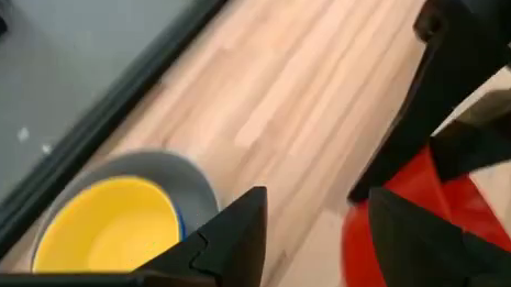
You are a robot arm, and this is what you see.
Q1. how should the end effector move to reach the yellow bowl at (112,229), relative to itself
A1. Left 172 mm, down 129 mm, forward 182 mm

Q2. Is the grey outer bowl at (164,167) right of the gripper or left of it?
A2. Left

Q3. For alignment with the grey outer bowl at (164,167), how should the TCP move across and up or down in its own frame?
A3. Left 121 mm, down 72 mm

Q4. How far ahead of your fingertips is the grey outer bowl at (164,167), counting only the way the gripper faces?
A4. 193 mm

